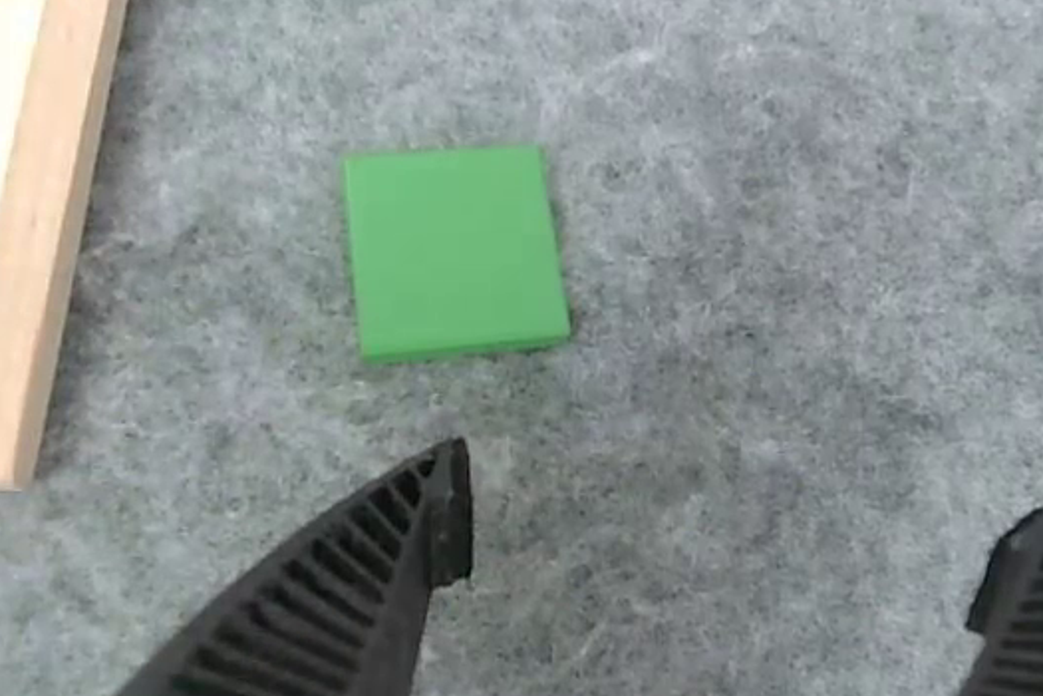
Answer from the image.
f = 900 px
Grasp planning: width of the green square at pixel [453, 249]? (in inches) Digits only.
1.4
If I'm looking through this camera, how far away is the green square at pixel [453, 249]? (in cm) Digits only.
15.6
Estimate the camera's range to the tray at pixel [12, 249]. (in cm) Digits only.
14.4
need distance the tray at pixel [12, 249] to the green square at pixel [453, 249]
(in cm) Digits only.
7.0
